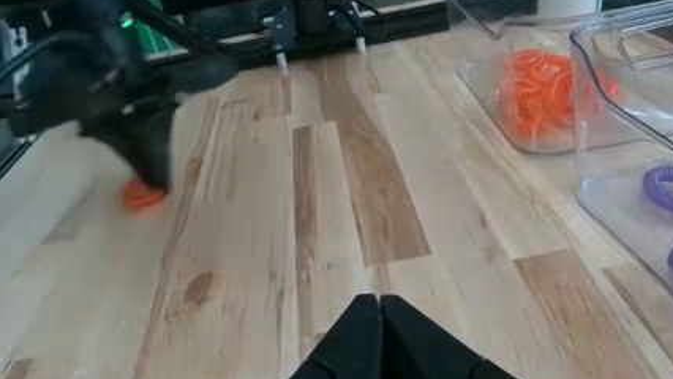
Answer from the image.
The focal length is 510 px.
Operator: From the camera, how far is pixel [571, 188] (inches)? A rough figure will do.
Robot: 14 inches.
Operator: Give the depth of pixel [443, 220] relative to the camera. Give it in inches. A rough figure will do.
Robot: 14 inches.
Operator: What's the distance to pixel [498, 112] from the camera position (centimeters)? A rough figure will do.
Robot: 47 centimeters.
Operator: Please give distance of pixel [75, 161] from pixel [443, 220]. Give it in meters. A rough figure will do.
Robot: 0.43 meters.
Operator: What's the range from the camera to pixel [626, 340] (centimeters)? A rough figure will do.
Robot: 25 centimeters.
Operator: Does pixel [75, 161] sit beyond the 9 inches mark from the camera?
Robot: Yes.
